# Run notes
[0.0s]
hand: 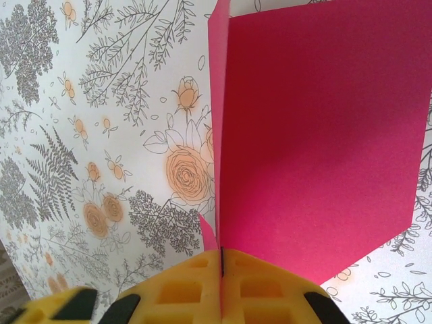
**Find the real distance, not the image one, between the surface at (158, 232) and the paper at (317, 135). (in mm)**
154

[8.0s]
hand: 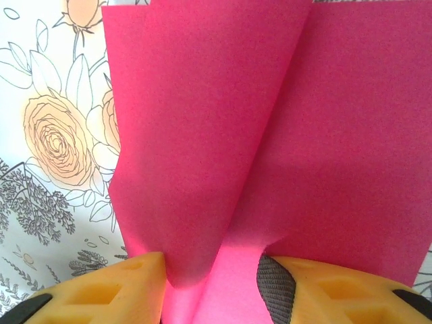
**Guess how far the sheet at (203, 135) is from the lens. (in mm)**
71

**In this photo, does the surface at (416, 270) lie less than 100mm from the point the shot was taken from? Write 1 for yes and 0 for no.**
1

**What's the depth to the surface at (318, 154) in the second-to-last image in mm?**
128

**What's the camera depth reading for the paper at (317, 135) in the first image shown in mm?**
126

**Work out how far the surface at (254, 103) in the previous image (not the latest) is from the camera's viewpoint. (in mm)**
135

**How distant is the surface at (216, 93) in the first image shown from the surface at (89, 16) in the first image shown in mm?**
128

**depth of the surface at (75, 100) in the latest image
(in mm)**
95

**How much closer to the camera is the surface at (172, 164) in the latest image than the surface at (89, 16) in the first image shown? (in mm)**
119

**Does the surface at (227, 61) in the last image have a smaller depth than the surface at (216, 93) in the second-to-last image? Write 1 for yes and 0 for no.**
1

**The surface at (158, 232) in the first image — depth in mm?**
220

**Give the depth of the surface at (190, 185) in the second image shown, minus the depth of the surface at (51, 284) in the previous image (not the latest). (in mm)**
-322

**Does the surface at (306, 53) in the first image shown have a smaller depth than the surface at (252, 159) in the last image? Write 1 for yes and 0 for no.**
0

